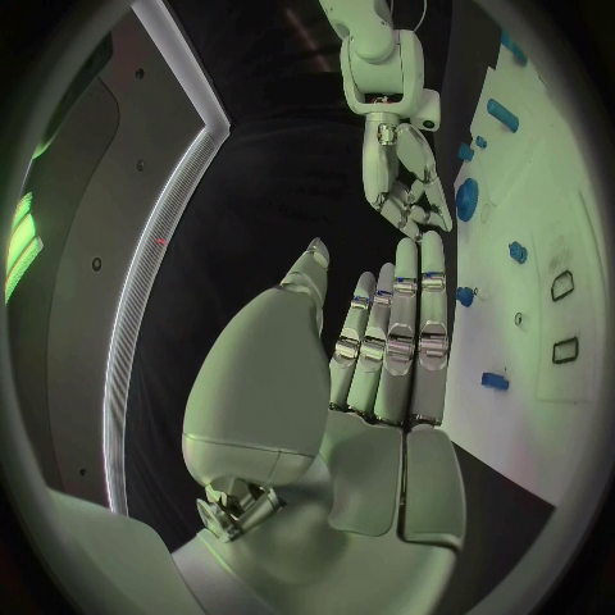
What's the z-distance of point (171,249) from the camera (mm)? Return JSON.
Answer: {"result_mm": 957}
Point (344,237) and point (329,141): which of them is farther from the lens? Return JSON.
Answer: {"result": "point (329,141)"}
Work out which of point (458,277) and point (162,365) is closer to the camera. Return JSON.
Answer: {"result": "point (458,277)"}
Which is at a greater distance from the camera, point (335,311) or point (258,210)? Return JSON.
Answer: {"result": "point (258,210)"}
Using depth, how far is point (162,365) from point (329,141) (mm)? Return JSON.
Answer: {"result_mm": 1379}
